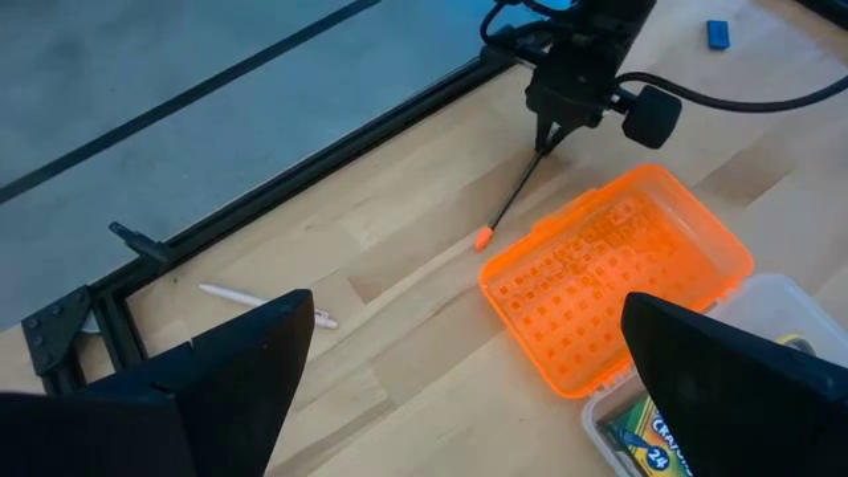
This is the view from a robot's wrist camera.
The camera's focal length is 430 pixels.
Along the approach vector, what's the offset from the TCP to the thin dark pencil at (x=513, y=195)? In m, please.
Answer: Approximately 0.336m.
To center the gripper on the thin dark pencil at (x=513, y=195), go left or right?
Answer: I'm going with right.
